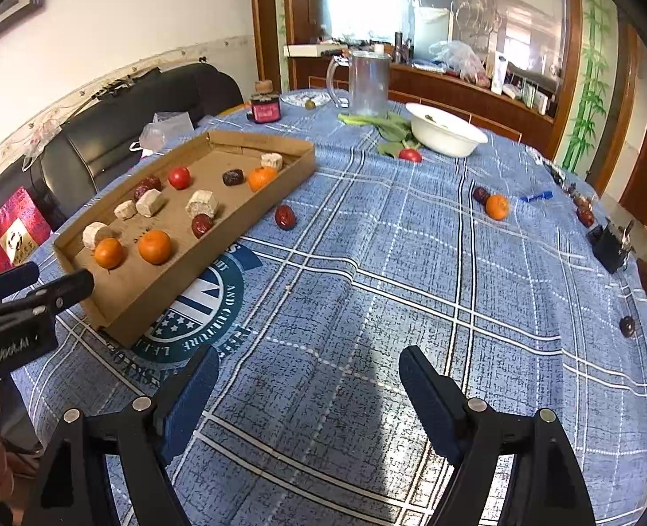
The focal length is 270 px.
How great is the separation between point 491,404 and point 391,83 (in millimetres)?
1086

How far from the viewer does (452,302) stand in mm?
208

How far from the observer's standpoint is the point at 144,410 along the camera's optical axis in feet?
0.193

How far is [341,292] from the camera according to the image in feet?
0.700

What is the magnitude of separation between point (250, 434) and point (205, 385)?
0.242 ft

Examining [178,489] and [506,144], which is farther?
[506,144]

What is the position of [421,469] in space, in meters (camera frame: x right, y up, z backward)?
(0.062, -0.123, -0.122)

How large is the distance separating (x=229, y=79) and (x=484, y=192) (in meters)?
1.421

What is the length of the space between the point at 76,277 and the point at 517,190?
527mm

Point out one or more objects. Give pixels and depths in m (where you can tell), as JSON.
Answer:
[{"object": "blue plaid cloth", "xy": [445, 252], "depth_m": 0.247}, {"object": "white bowl", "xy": [445, 134], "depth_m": 0.358}, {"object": "dark wooden sideboard", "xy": [467, 92], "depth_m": 0.723}, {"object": "clear jug", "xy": [367, 82]}, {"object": "table", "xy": [400, 278], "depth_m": 0.225}, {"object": "dark jar", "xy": [266, 106], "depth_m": 0.464}]

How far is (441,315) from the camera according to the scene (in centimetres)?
20.0

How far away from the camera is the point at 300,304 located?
0.670ft

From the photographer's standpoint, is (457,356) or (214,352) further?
(457,356)

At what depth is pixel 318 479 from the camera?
0.394 feet

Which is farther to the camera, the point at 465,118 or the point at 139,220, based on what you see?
the point at 465,118

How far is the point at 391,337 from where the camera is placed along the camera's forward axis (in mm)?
187

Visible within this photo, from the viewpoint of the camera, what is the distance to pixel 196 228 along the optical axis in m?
0.241

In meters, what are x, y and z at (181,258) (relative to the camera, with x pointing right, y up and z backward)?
(-0.109, 0.004, -0.190)
